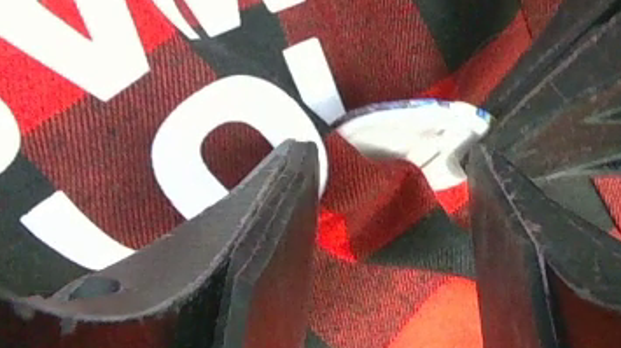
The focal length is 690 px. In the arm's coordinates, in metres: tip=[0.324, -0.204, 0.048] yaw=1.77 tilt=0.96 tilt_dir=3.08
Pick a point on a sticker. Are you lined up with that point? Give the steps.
Sticker: pixel (427, 133)
Going straight down, the gripper lands at: (367, 155)
Gap right in the picture ≈ 0.011 m
Gap up in the picture ≈ 0.006 m
Picture right, in the arm's axes = (cos(yaw), sin(yaw)) = (cos(1.77), sin(1.77)) = (-0.198, 0.980)
Picture up, in the arm's axes = (-sin(yaw), cos(yaw)) = (-0.980, -0.198)
Move = gap right × picture right + gap up × picture up = 0.011 × (-0.198, 0.980) + 0.006 × (-0.980, -0.198) = (-0.008, 0.010) m
New position = tip + move = (0.324, -0.204) + (-0.008, 0.010) = (0.316, -0.194) m
Distance to move = √((-0.008)² + 0.010²) = 0.013 m
Lined up (within 0.02 m)? 0.013 < 0.02, so yes
